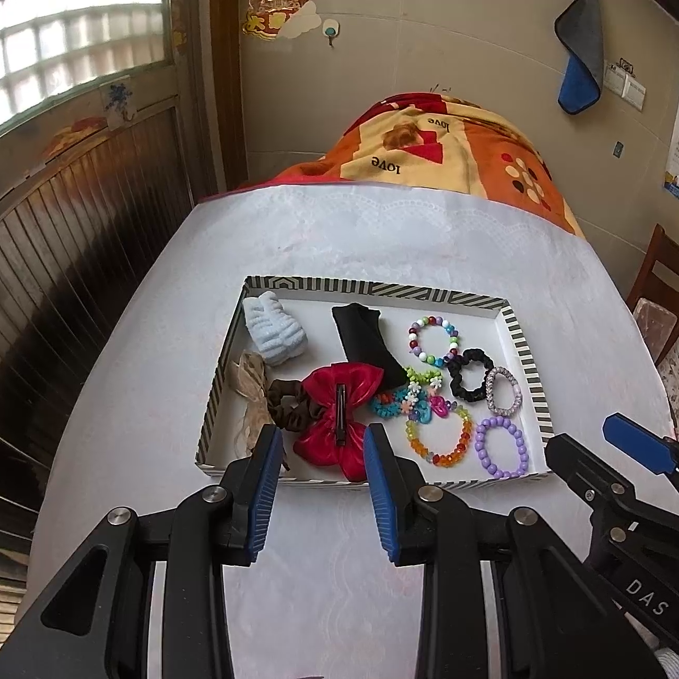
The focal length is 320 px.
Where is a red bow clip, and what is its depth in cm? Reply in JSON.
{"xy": [339, 387], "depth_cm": 27.9}
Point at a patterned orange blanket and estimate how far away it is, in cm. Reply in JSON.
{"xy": [415, 140], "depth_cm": 52.9}
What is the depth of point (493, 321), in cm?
38.6
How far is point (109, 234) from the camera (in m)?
0.422
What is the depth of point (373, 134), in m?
0.548
